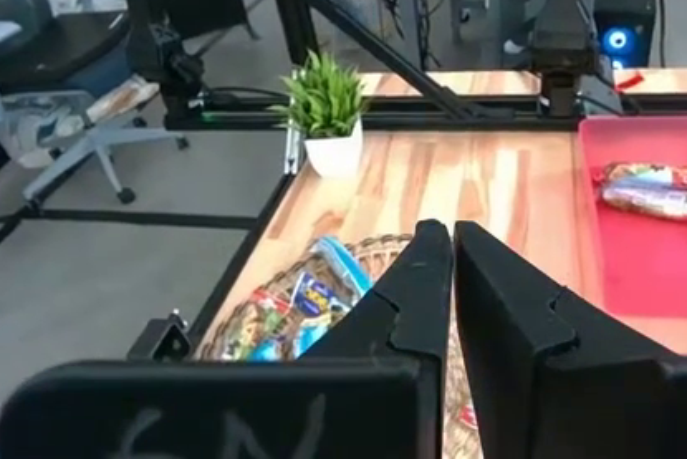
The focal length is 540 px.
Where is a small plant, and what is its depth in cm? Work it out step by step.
Location: (325, 108)
Edge pixels: (292, 78), (356, 121)
Apparent size = sqrt((356 - 292)^2 + (121 - 78)^2) = 77 px
Real size ≈ 9.7 cm
Distance = focal length * real size / apparent size = 540 * 9.7 / 77 = 68.0 cm
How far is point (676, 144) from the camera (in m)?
0.66
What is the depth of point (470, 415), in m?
0.44
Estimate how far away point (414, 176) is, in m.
0.71
